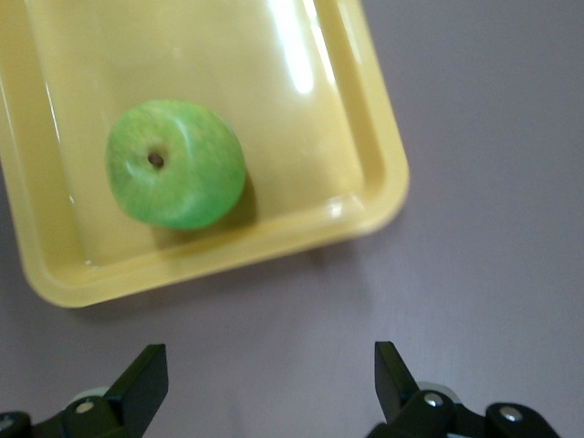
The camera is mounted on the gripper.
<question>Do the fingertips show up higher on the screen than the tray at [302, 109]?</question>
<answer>No</answer>
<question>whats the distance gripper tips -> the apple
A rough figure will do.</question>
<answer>11 cm</answer>
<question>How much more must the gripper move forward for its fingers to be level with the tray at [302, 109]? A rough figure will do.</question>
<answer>11 cm</answer>
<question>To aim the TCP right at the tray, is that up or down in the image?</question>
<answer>Up</answer>
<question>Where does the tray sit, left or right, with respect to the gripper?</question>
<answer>Right</answer>
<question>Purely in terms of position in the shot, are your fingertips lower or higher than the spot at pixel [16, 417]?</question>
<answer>Higher</answer>
